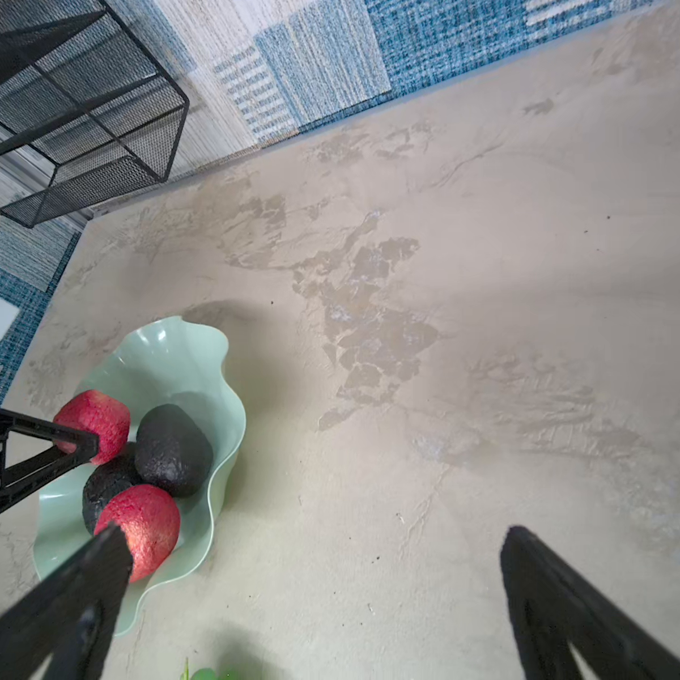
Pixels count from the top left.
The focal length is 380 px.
### If a hand at the photo's centre retreats from the avocado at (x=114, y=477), does it go left or right?
right

### Is a small leftward camera yaw a good way to centre the avocado?
yes

### If the camera swivels sideways, in which direction, left or right, is the fruit bowl at (x=164, y=366) lost before it is ever centred?
right

